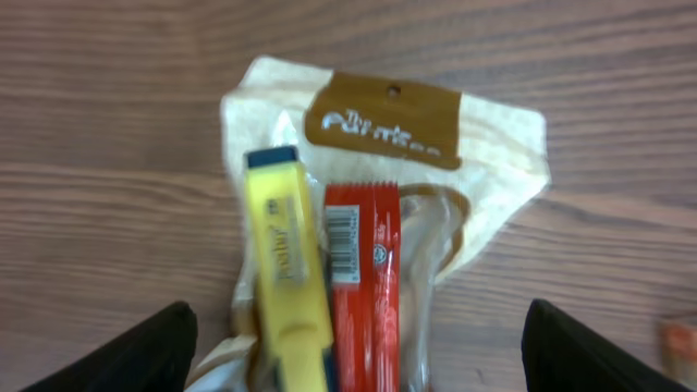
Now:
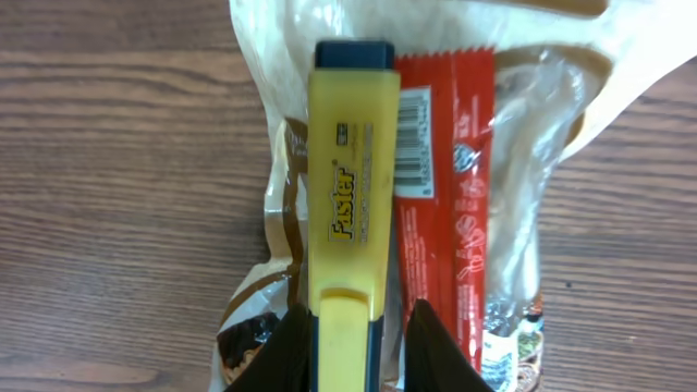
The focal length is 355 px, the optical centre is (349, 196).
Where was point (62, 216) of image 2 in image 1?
[47, 300]
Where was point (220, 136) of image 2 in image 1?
[203, 237]
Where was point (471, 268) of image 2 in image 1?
[386, 340]
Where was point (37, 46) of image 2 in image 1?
[73, 162]
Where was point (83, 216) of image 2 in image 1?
[67, 300]
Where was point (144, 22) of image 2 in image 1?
[160, 152]
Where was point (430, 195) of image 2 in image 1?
[357, 281]
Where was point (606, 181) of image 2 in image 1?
[495, 283]
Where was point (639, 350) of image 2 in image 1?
out of view
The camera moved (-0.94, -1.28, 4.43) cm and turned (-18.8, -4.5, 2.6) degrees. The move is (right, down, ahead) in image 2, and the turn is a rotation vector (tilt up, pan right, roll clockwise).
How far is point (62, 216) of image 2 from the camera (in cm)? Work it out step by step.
Match in image 1: (47, 300)
Lens distortion: small
With the camera's turn undone = (47, 300) rotated by (18.8, 4.5, -2.6) degrees = (106, 190)
Disparity in x = 106 − 62 = 44 px
Pixels from centre = 106 − 349 = -243 px
Depth = (focal length × move right − pixels from centre × move ahead) ÷ disparity = (355 × (-0.94) − (-243) × 4.43) ÷ 44 = (-333.7 − (-1076.49)) ÷ 44 = 742.79 ÷ 44 = 16.9 cm
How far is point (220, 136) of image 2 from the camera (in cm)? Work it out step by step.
Match in image 1: (203, 237)
Lens distortion: small
With the camera's turn undone = (203, 237) rotated by (18.8, 4.5, -2.6) degrees = (232, 126)
Disparity in x = 232 − 220 = 12 px
Pixels from centre = 232 − 349 = -117 px
Depth = (focal length × move right − pixels from centre × move ahead) ÷ disparity = (355 × (-0.94) − (-117) × 4.43) ÷ 12 = (-333.7 − (-518.31)) ÷ 12 = 184.61 ÷ 12 = 15.4 cm
